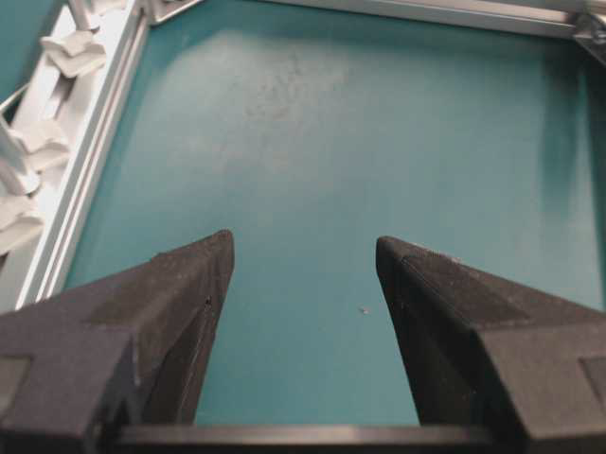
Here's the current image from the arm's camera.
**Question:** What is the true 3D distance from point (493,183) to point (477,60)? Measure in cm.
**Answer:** Approximately 7.2 cm.

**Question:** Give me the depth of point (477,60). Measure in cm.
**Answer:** The depth is 30.0 cm.

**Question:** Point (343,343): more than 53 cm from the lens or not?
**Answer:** No.

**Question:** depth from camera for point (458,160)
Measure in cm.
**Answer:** The depth is 27.3 cm.

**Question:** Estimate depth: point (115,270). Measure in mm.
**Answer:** Around 243 mm.

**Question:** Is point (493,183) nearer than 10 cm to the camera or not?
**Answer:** No.

